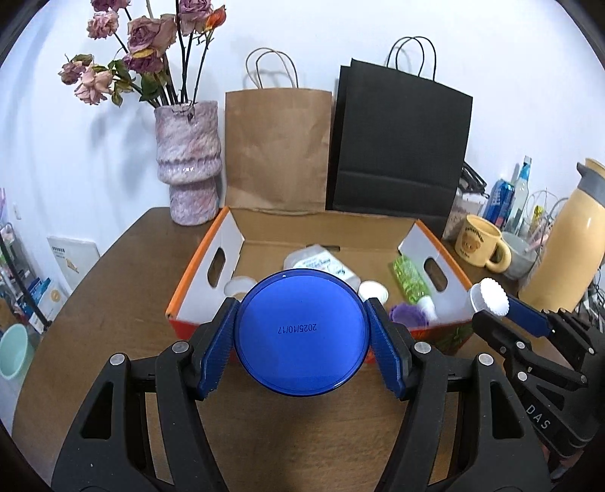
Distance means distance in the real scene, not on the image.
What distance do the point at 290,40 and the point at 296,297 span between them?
47.3cm

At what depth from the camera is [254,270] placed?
33.0 cm

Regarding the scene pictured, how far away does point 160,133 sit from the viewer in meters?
0.316

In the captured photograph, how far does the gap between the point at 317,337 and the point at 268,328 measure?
2.3 centimetres

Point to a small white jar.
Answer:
(373, 293)

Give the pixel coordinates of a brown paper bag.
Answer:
(278, 148)

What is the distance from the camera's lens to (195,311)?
0.666 ft

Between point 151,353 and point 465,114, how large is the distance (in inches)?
23.51

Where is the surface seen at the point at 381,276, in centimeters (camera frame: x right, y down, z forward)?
(12.4, 5.6, 34.0)

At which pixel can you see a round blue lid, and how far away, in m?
(301, 333), 0.100 m

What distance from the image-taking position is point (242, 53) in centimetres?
34.3

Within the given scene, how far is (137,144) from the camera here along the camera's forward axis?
430 millimetres

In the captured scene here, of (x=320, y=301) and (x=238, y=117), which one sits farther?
(x=238, y=117)

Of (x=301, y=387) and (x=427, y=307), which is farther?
(x=427, y=307)

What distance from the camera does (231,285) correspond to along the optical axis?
0.265 metres

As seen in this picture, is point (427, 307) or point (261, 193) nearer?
point (427, 307)

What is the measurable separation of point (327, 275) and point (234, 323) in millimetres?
52

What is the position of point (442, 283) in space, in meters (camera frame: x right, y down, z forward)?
(0.194, 0.059, 0.273)

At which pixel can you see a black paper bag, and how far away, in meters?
(401,140), 0.344 meters

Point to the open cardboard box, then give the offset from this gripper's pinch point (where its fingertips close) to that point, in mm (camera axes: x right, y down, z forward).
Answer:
(227, 242), offset (-103, -31, 187)

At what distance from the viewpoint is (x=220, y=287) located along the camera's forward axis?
0.878 ft

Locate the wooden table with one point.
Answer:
[95,303]

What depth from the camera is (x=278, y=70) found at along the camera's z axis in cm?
36.9
